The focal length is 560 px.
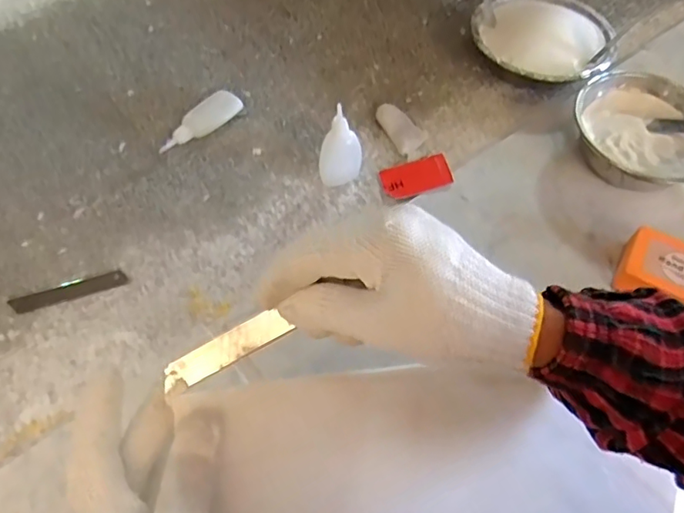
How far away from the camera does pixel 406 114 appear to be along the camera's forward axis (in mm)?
635

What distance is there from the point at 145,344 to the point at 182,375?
0.190 m

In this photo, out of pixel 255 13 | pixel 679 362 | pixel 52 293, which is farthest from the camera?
pixel 255 13

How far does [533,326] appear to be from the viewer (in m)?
0.268

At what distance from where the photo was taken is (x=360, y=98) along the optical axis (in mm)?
649

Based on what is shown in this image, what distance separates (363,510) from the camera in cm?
35.0

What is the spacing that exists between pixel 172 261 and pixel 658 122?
0.521 m

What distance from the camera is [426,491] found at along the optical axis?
364 mm

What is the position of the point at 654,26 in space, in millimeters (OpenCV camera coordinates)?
(423, -311, 731)

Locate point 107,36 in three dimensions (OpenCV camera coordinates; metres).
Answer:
(-0.286, -0.269, 0.687)

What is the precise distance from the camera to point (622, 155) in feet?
1.832

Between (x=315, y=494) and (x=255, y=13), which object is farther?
(x=255, y=13)

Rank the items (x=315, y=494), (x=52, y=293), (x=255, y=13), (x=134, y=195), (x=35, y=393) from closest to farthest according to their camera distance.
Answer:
(x=315, y=494) → (x=35, y=393) → (x=52, y=293) → (x=134, y=195) → (x=255, y=13)

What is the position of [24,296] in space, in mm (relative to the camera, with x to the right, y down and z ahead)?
(-281, 35, 507)

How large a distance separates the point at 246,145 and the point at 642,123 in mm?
427

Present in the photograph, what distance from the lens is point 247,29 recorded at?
2.312 feet

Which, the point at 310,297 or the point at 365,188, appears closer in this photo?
the point at 310,297

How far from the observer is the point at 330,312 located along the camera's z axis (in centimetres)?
29.4

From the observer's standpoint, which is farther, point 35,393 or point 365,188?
point 365,188

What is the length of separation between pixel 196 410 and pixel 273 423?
4.7 cm

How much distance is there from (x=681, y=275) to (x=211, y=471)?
42.8cm

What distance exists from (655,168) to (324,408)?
433mm

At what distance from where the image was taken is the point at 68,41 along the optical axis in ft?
2.235
